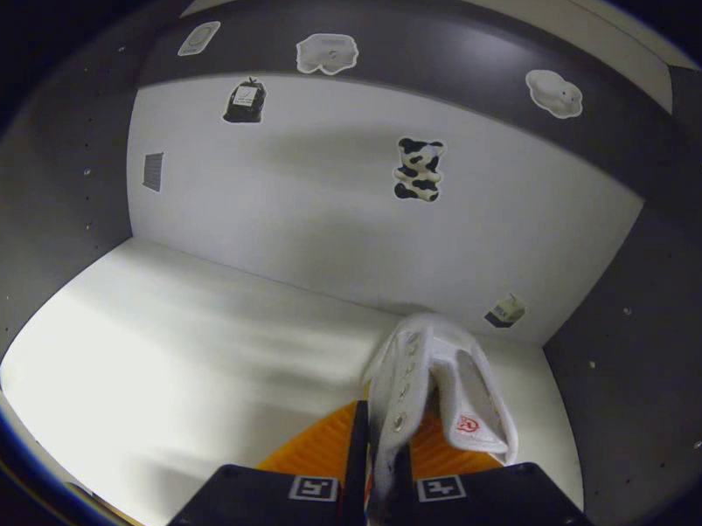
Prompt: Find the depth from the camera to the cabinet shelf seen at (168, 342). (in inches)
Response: 6.5 inches.

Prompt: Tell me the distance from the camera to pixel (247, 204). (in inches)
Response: 8.6 inches.

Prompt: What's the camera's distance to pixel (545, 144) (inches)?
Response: 5.8 inches.

